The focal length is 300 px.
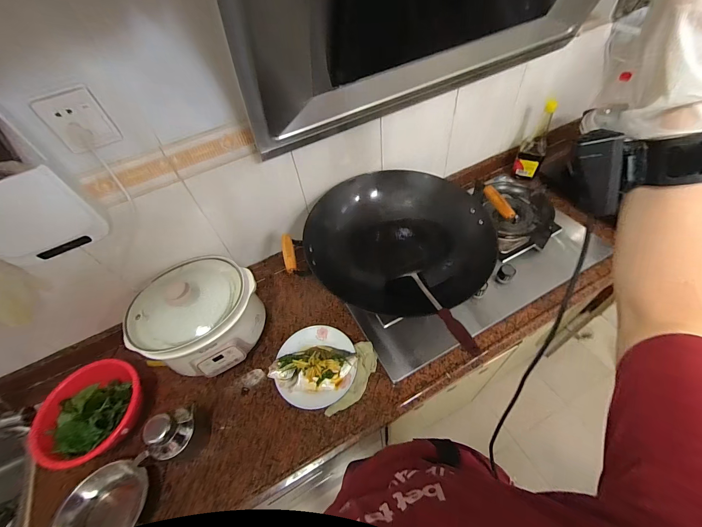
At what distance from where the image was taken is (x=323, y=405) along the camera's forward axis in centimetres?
70.7

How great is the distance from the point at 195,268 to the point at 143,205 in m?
0.178

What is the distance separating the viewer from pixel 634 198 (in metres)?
0.263

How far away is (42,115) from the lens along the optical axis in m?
0.500

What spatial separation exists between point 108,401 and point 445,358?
81.6cm

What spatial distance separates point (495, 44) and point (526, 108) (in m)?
0.329

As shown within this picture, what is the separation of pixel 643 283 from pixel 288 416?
0.687m

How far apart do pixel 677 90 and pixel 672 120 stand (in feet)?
0.074

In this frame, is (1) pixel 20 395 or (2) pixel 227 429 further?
(1) pixel 20 395

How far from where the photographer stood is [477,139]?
101.5 centimetres

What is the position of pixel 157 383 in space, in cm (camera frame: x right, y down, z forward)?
(-50.6, 31.2, 79.4)

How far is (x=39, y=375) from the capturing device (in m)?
0.810

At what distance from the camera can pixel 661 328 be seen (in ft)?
0.847

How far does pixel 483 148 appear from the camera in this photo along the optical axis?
1060 millimetres

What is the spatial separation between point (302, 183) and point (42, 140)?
495mm

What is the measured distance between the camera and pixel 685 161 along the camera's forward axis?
22.2 centimetres

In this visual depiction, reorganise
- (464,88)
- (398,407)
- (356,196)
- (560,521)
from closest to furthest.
(560,521) < (398,407) < (356,196) < (464,88)

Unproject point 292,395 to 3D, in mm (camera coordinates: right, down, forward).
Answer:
(-137, 310, 717)

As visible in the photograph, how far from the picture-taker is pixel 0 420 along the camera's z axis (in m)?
0.697

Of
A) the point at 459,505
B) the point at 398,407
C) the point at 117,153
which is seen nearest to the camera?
the point at 459,505

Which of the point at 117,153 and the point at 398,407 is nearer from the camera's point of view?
the point at 117,153

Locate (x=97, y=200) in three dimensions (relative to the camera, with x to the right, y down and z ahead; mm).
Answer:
(-490, -123, 589)

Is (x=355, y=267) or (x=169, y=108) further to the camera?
(x=355, y=267)
